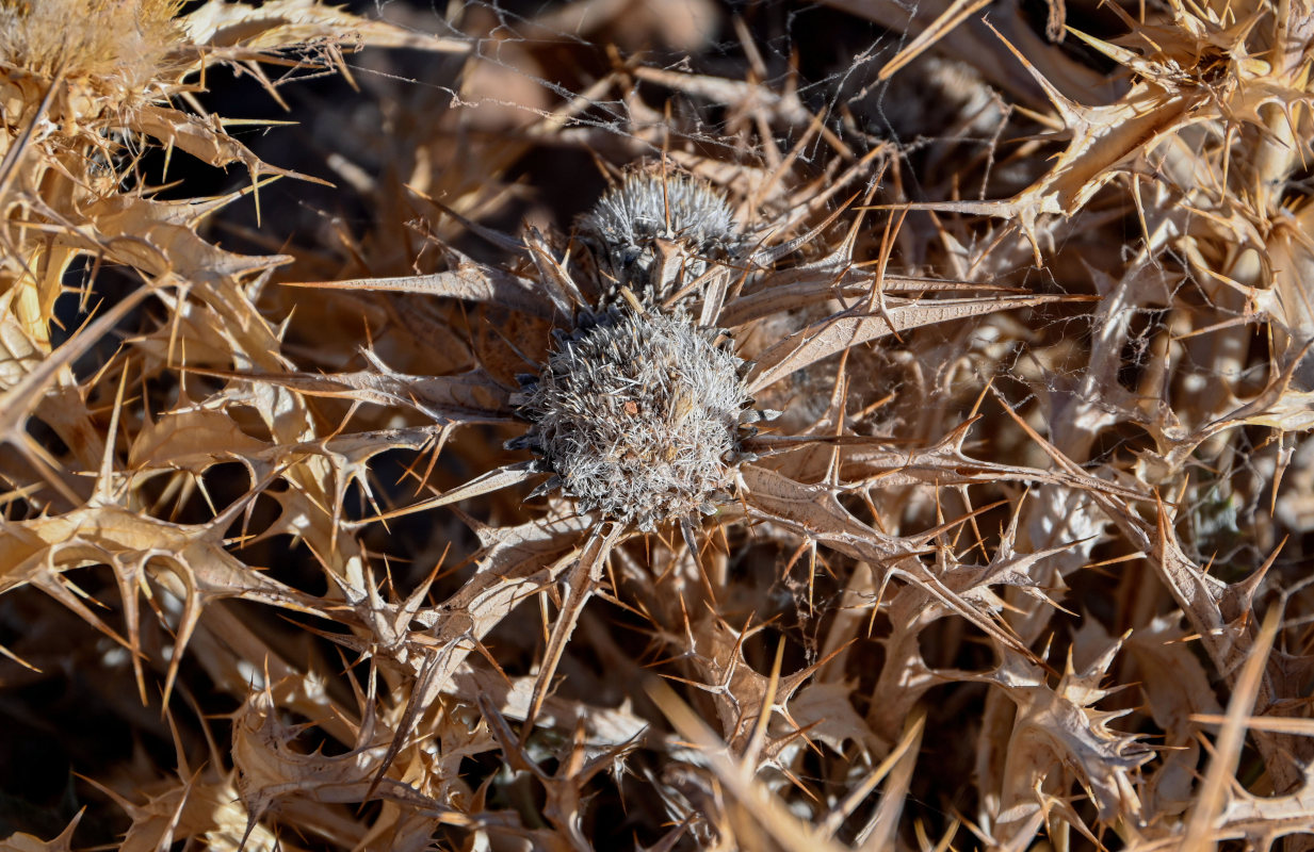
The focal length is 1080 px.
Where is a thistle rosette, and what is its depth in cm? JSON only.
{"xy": [638, 415], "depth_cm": 11.1}
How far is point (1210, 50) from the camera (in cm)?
11.2
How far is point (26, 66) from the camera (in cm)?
11.4
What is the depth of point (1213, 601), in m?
0.117
